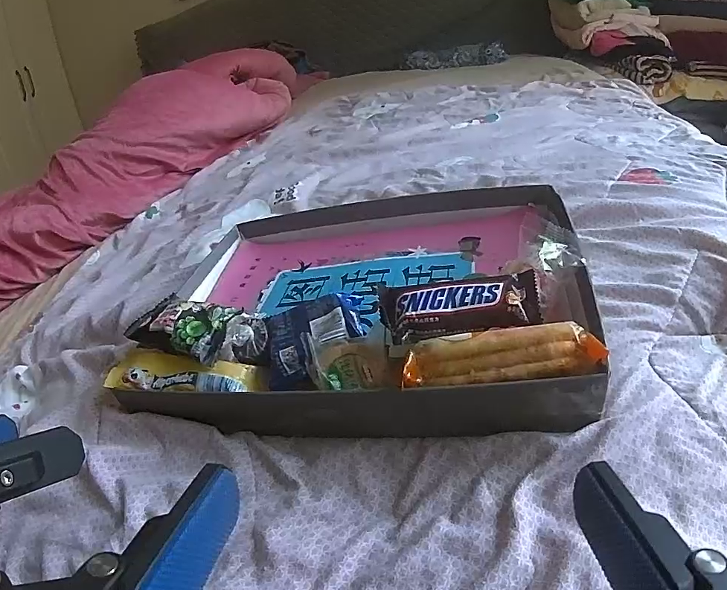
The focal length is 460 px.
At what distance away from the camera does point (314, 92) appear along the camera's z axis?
1607 mm

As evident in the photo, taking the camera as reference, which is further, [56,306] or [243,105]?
[243,105]

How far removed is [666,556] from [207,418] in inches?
9.71

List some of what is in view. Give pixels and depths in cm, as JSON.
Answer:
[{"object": "dark tray", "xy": [399, 417], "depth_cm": 21.8}]

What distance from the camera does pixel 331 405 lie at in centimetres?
22.2

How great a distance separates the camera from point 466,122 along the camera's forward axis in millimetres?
738

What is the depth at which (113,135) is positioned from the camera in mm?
721

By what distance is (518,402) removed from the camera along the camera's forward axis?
0.648 feet

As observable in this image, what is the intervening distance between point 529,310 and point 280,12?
2.21 meters

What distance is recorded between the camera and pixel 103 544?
19.9cm

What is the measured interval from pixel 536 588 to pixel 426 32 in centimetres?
209.1

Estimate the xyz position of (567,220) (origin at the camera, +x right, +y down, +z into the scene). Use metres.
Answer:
(0.144, -0.056, 0.302)

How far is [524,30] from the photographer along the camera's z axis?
1677 millimetres

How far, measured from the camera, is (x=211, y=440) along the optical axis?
9.63 inches

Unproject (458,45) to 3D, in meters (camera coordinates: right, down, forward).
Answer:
(0.384, -1.111, 1.767)

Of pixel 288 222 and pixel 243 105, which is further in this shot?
pixel 243 105

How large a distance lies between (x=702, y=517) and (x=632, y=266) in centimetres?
20.0

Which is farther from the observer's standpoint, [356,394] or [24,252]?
[24,252]
